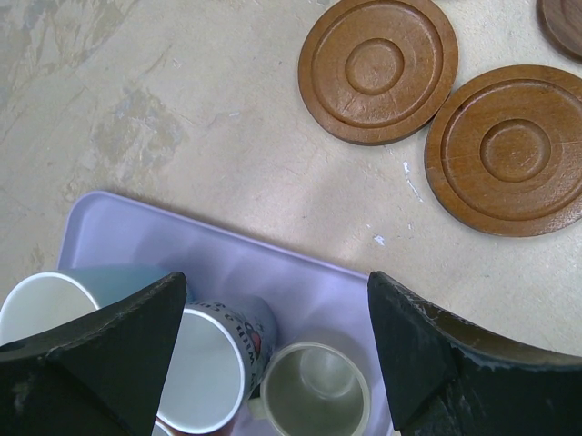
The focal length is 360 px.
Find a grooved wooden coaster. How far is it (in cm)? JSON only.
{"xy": [378, 59], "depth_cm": 24.9}
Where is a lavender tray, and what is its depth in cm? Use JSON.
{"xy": [112, 229], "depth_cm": 31.2}
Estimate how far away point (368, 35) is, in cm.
24.9
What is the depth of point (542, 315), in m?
0.22
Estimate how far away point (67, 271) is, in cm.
20.5
